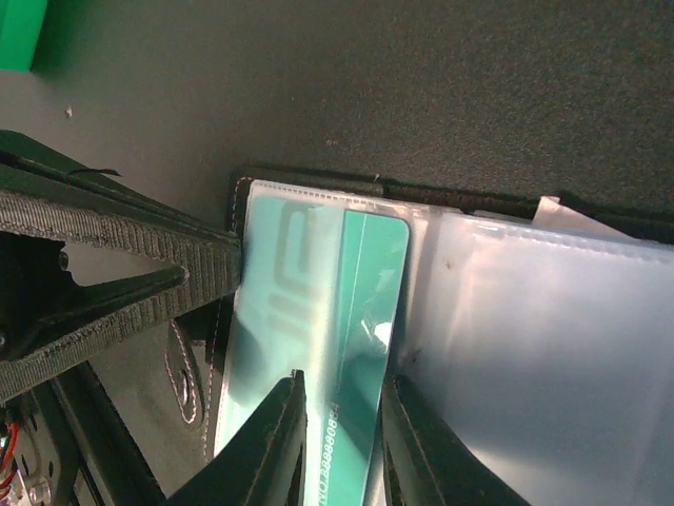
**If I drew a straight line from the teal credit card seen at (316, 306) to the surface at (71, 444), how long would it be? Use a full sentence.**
The Euclidean distance from the teal credit card seen at (316, 306) to the surface at (71, 444) measures 211 mm.

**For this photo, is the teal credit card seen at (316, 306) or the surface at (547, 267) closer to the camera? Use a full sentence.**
The teal credit card seen at (316, 306) and the surface at (547, 267) differ in depth, and the closer of them is the surface at (547, 267).

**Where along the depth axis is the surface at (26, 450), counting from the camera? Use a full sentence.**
The image puts the surface at (26, 450) at a depth of 257 mm.

